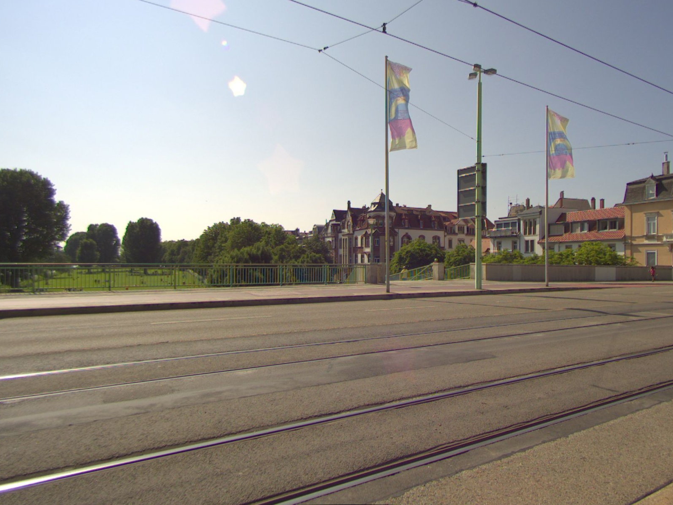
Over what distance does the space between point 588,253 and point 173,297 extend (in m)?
38.0

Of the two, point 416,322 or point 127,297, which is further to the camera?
point 127,297

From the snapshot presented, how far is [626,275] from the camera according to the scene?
109 ft

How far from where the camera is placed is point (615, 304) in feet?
41.3

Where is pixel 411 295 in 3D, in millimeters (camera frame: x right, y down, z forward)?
(3166, 1733, 17304)

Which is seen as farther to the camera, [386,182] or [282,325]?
[386,182]

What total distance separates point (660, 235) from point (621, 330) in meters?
45.9

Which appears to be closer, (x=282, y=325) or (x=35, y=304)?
(x=282, y=325)

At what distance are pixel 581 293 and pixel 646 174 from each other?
37858 mm

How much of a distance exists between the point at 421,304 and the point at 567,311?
425 cm

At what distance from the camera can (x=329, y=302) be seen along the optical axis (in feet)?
46.8

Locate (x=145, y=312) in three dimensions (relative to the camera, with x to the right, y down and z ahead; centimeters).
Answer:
(-530, 159, 1174)

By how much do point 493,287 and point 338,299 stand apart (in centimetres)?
915

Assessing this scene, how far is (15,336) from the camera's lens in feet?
25.7

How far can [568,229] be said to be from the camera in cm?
5534

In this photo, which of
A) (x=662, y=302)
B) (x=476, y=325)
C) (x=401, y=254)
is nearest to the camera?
(x=476, y=325)

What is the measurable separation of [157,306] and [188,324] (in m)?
4.10

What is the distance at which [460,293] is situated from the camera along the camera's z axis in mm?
18426

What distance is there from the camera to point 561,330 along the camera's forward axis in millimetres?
8108

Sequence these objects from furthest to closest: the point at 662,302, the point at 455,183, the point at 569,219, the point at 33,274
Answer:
the point at 569,219
the point at 455,183
the point at 33,274
the point at 662,302

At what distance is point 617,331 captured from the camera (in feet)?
25.7

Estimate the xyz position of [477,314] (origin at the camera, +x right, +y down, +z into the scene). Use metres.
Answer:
(3.46, 1.47, 10.02)

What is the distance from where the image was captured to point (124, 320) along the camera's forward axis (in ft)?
32.5
